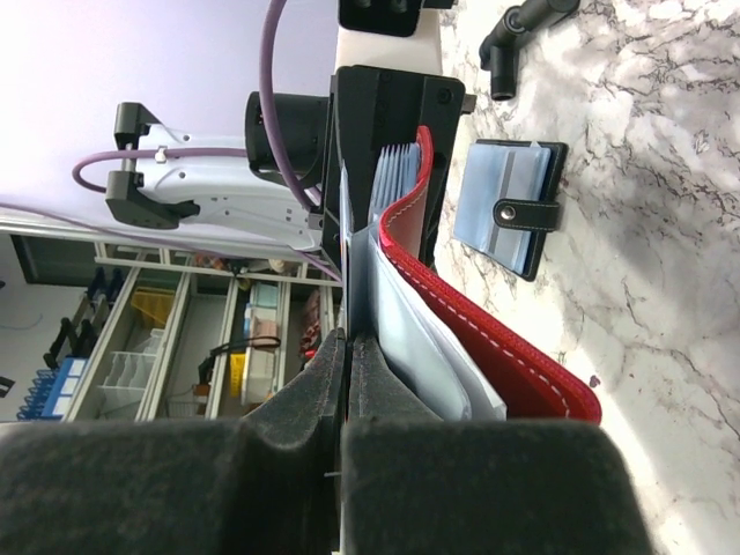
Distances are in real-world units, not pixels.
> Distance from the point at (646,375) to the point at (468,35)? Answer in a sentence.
In the real scene, the point at (468,35) and the point at (646,375) are separated by 43.9 centimeters, point to point.
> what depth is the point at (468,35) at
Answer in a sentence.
In this image, the depth of the point at (468,35) is roughly 51.9 centimeters.
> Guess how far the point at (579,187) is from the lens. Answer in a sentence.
The camera sees the point at (579,187) at a depth of 30.1 centimeters.
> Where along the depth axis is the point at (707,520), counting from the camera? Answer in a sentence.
The point at (707,520) is at a depth of 19.7 centimeters.
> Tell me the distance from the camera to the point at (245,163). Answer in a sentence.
The distance from the camera to the point at (245,163) is 40.7 centimeters.
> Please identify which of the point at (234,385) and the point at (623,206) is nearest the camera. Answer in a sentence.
Weighing the point at (234,385) against the point at (623,206) for camera distance, the nearer is the point at (623,206).
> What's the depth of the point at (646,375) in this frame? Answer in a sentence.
Judging by eye, the point at (646,375) is 23.5 centimeters from the camera.
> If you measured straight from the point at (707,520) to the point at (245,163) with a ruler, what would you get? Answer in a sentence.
The 3D distance between the point at (707,520) and the point at (245,163) comes to 39.7 centimeters.
